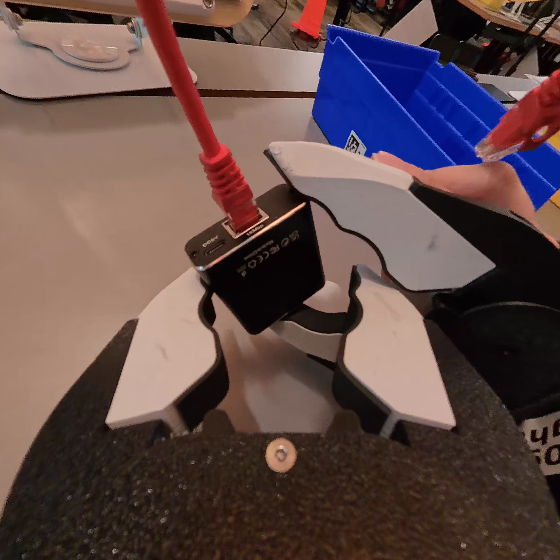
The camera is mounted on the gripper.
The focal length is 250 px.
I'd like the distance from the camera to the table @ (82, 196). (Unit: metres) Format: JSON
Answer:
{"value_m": 0.228}
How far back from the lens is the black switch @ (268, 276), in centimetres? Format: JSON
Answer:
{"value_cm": 11.1}
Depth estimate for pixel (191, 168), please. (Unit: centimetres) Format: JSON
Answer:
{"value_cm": 28.1}
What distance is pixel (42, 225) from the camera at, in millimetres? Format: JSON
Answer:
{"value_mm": 205}
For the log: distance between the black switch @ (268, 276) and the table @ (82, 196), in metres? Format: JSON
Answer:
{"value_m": 0.222}
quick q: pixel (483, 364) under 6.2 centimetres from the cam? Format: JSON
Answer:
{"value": false}
